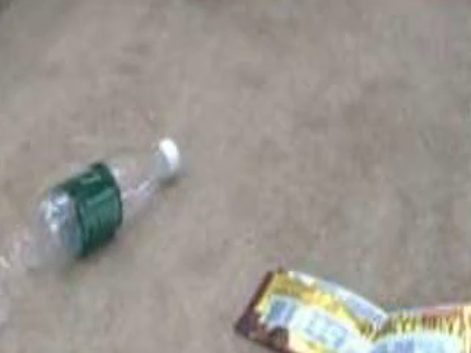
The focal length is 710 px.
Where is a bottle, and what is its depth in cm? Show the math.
Pixel: (85, 209)
Endpoints: (21, 248), (180, 159)
Apparent size = sqrt((180 - 21)**2 + (248 - 159)**2) = 182 px
Actual size ~ 19.8 cm
Depth = focal length * actual size / apparent size = 710 * 19.8 / 182 = 77.2 cm
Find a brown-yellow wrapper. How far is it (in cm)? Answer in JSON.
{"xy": [298, 314], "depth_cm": 64.4}
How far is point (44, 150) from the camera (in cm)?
93.8
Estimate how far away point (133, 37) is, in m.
1.123
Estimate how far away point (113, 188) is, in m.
0.759
